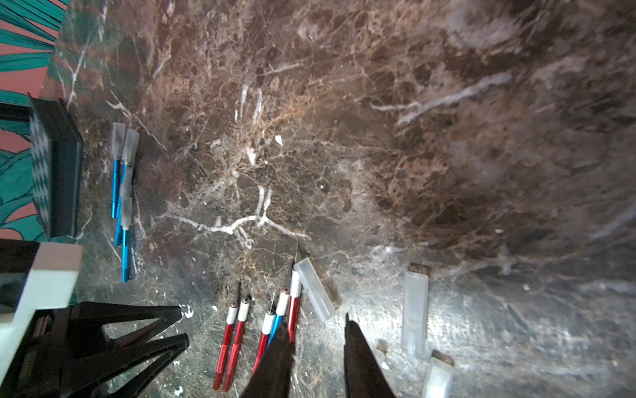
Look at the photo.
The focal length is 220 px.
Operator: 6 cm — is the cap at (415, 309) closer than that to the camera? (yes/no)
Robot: No.
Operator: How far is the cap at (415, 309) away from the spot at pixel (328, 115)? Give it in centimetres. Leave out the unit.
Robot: 11.7
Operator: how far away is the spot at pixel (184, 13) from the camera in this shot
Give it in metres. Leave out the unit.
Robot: 0.203
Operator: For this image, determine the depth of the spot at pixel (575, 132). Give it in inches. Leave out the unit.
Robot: 3.4
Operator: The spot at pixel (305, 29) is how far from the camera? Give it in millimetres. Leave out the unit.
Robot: 142
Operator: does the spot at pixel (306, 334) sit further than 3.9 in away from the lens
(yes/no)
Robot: Yes.
